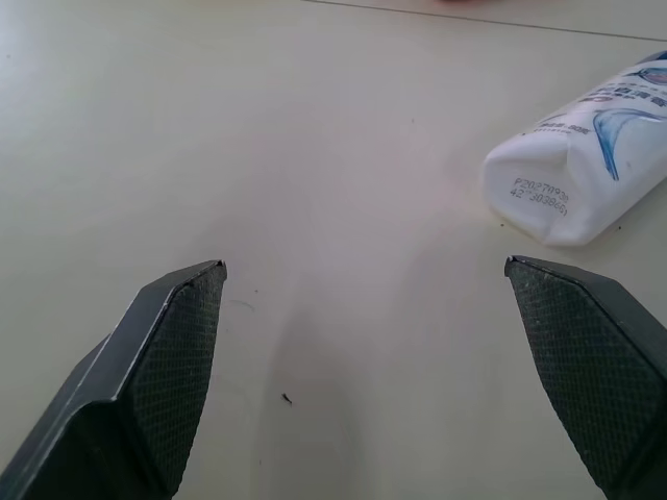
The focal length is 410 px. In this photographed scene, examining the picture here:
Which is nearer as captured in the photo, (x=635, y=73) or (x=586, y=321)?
(x=586, y=321)

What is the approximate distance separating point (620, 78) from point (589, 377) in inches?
5.55

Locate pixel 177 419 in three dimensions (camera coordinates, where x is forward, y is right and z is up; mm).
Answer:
(69, -25, -29)

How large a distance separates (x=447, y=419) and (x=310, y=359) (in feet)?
0.130

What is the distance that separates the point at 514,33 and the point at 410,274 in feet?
0.610

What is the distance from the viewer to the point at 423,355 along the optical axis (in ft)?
0.380

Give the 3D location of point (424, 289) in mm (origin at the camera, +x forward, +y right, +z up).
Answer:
(132, 31, -13)

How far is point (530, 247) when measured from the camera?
0.476 feet

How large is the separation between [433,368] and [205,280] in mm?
66

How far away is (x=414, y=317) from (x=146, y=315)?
0.081 metres

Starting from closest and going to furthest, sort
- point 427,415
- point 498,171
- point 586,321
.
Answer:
point 586,321, point 427,415, point 498,171

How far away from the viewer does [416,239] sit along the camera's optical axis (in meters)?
0.148

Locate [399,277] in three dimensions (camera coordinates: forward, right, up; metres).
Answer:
(0.135, 0.024, -0.009)

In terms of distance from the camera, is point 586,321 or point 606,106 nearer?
point 586,321

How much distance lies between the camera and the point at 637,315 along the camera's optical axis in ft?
0.215

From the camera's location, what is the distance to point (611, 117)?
0.134m

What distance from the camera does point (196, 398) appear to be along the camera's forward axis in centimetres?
7.7

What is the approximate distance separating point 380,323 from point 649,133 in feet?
0.356

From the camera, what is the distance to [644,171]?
0.133 m

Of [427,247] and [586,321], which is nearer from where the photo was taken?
[586,321]

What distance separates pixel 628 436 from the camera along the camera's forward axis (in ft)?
0.202

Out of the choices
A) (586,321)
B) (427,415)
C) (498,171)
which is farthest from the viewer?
(498,171)

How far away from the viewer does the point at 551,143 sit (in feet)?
0.427
